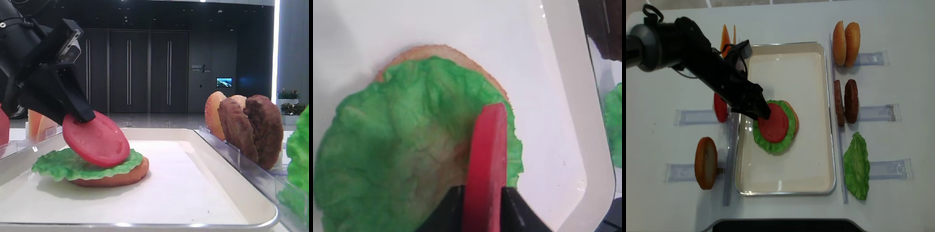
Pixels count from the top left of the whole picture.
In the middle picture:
Input: How should I move, left or right, to get my gripper in line with the lettuce leaf located at x=403, y=179?
Output: The lettuce leaf located at x=403, y=179 is positioned to the gripper's left.
Input: gripper pushed 0.039 m where it points... still short of the lettuce leaf located at x=403, y=179?
Output: No.
Input: I'd like the distance from the camera to the tomato slice located at x=485, y=191.
Output: From the viewpoint of this photo, the tomato slice located at x=485, y=191 is 0.097 m away.
